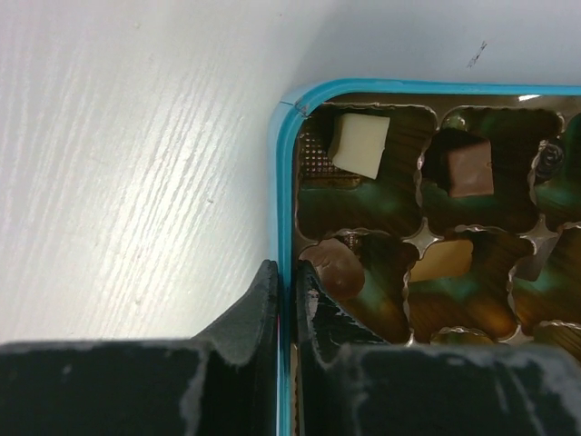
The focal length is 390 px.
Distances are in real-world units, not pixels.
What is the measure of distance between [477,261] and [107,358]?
16.9 centimetres

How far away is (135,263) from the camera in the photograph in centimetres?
18.4

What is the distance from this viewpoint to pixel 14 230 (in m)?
0.17

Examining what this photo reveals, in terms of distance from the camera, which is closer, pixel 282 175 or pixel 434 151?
pixel 282 175

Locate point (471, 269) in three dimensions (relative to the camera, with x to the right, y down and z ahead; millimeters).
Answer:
(80, 23, 172)

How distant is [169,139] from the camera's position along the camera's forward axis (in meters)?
0.17

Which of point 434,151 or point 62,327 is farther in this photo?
point 62,327

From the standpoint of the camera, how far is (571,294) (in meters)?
0.17

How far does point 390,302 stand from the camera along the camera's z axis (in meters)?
0.16

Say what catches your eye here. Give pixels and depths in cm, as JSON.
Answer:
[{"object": "brown square", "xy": [470, 169], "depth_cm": 14.4}, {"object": "white square", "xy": [359, 143], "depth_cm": 14.4}]

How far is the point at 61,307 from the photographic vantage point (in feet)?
0.61

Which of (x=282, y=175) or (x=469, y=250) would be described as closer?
(x=282, y=175)

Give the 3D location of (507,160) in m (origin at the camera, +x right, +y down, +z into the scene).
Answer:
(0.088, -0.023, 0.156)

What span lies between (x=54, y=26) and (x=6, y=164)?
0.201 feet

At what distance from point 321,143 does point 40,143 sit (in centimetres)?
11.9

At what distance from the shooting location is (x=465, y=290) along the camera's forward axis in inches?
6.74

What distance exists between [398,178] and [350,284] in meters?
0.05

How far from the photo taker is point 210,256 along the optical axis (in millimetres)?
186
